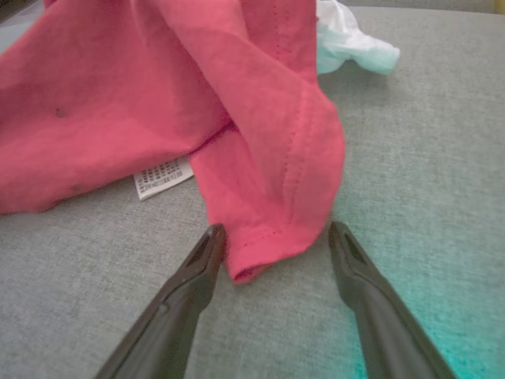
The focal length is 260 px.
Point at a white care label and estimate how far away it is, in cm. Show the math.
Location: (159, 178)
Edges: (136, 188), (189, 165)
Apparent size = sqrt((189 - 136)^2 + (188 - 165)^2) = 58 px
True size: about 2.7 cm
Depth = focal length * true size / apparent size = 260 * 2.7 / 58 = 12.1 cm
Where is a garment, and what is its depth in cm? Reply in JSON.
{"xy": [135, 83], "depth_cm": 11.6}
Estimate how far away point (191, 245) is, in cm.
10.5
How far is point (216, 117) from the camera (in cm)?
11.5
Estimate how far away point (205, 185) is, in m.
0.113
